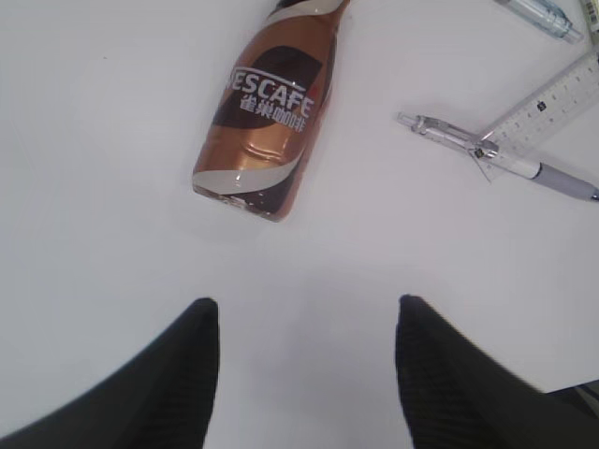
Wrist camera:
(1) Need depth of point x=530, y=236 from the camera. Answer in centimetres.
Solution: 30.5cm
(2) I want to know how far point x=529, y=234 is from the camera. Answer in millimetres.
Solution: 305mm
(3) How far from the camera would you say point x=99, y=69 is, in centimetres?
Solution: 28.1cm
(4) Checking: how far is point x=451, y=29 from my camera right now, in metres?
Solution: 0.298m
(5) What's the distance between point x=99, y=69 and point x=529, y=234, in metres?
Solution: 0.291m
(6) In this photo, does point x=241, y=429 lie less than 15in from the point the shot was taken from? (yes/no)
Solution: Yes
